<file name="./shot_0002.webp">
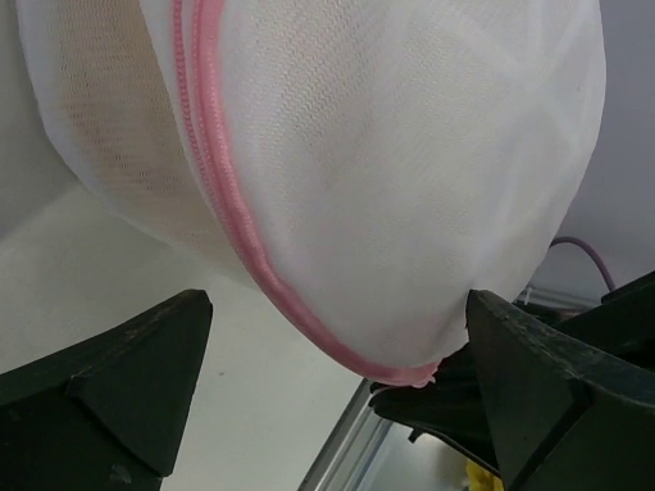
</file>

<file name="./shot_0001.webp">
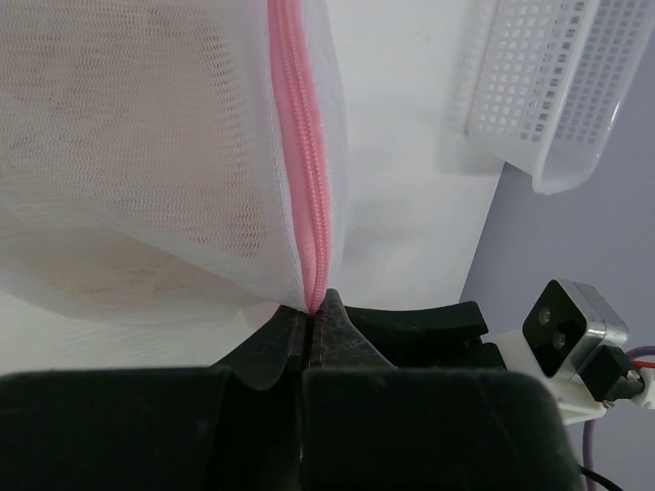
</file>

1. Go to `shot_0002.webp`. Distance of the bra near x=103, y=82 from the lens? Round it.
about 0.16m
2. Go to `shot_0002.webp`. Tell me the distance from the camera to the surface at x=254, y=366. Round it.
about 0.29m
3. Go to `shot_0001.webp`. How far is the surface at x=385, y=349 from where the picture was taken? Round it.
about 0.22m
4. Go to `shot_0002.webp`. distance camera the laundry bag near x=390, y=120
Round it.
about 0.12m
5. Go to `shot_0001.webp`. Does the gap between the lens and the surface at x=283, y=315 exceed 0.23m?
no
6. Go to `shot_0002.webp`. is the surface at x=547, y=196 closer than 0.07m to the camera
no
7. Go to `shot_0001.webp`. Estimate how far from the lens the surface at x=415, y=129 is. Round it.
about 0.40m
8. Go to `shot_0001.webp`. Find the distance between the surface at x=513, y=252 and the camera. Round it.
about 0.65m
